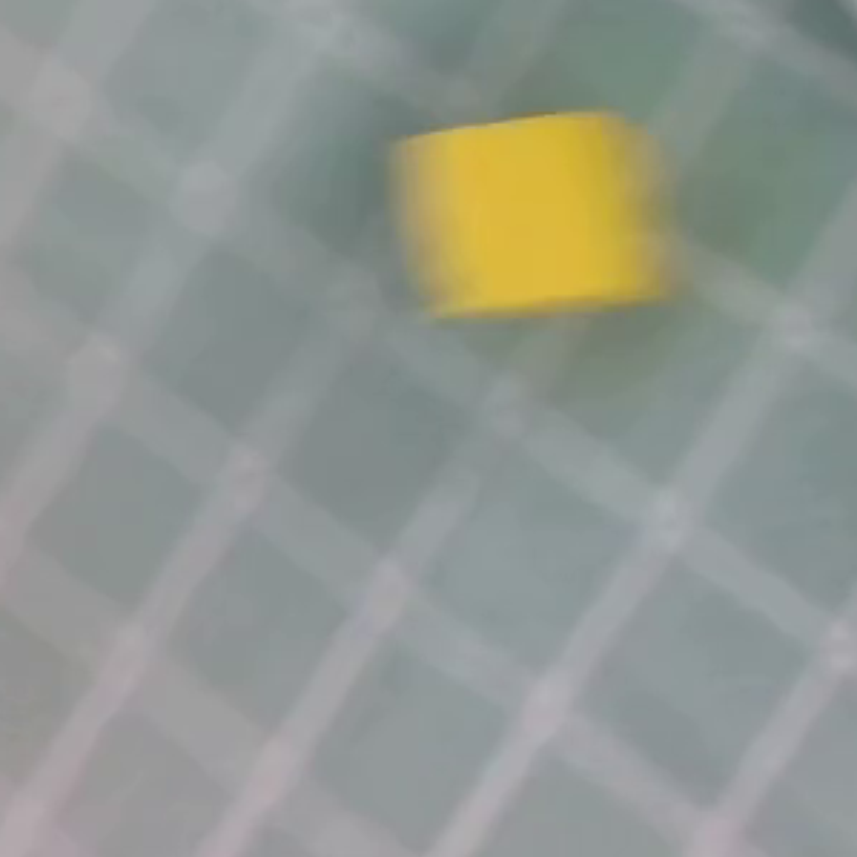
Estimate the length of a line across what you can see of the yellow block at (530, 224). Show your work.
Real size: about 3.8 cm
Opposite edges: (517, 122), (541, 309)
Apparent size = sqrt((541 - 517)^2 + (309 - 122)^2) = 189 px
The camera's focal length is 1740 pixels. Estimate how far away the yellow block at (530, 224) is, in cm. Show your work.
Distance = focal length * real size / apparent size = 1740 * 3.8 / 189 = 35.0 cm
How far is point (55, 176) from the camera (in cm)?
41.5
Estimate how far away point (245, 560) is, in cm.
39.2
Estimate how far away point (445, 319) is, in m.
0.39
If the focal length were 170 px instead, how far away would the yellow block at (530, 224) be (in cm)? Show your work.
Distance = focal length * real size / apparent size = 170 * 3.8 / 189 = 3.4 cm
